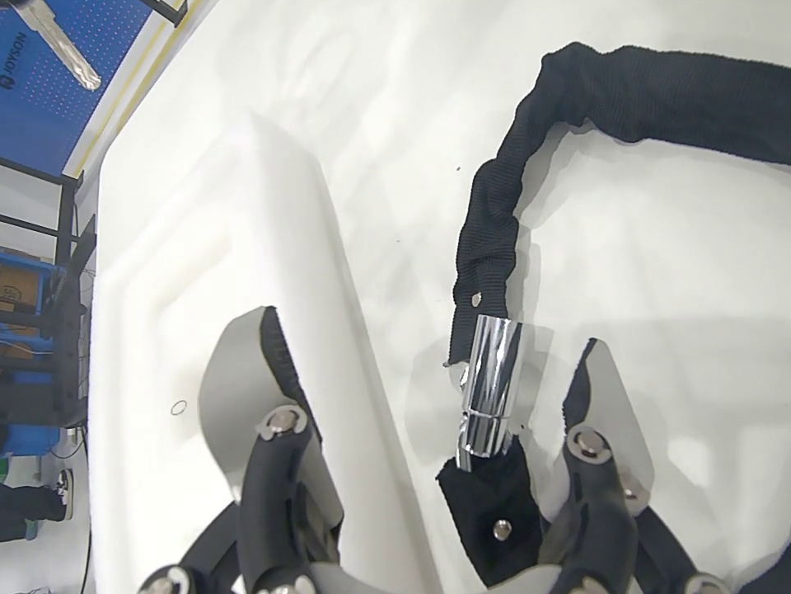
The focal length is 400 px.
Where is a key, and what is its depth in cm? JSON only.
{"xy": [57, 41], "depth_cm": 13.3}
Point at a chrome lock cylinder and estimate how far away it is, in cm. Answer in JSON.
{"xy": [491, 388], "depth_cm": 13.7}
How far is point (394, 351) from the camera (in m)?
0.20
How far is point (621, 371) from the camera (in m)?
0.14
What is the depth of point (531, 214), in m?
0.17
